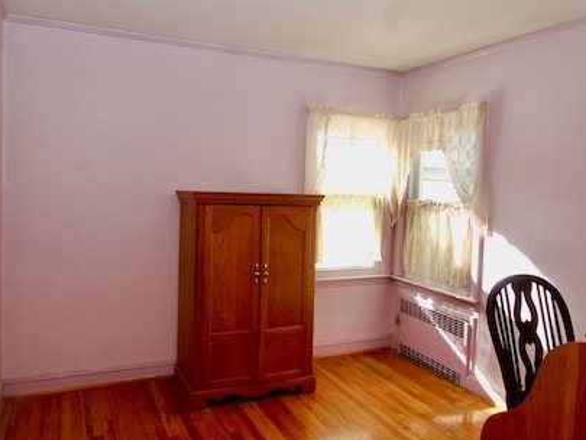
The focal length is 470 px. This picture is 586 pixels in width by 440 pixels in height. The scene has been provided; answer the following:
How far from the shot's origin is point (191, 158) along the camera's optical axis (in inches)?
139

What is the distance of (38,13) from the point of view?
2.89 m

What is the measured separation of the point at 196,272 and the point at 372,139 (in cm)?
199

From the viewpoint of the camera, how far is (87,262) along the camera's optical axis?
3.25m

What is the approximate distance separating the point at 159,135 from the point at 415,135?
2.11 meters

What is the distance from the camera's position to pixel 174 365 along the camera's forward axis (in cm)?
358

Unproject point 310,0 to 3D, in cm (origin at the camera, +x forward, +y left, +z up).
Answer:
(268, -10, 127)

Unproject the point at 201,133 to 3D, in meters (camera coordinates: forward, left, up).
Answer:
(3.54, 0.70, 0.66)

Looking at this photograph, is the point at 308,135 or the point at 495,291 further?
the point at 308,135

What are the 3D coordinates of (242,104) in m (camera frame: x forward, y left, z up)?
(3.67, 0.40, 0.91)

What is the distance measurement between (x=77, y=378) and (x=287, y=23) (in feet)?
9.37

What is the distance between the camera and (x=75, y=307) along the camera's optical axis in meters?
3.24

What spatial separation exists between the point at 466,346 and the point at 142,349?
2429mm

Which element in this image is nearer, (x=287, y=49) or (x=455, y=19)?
(x=455, y=19)

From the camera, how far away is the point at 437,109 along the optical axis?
3.83m

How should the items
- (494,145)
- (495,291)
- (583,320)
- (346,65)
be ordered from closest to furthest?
(495,291)
(583,320)
(494,145)
(346,65)

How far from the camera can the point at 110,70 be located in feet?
10.6

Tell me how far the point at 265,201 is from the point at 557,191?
1868mm

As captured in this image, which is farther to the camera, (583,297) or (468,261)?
(468,261)

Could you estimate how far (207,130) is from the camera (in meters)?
3.55

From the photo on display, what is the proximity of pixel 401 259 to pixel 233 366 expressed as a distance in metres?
1.88

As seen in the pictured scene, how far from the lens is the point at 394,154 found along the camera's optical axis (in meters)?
4.22

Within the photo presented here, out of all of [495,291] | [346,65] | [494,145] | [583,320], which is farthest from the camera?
[346,65]
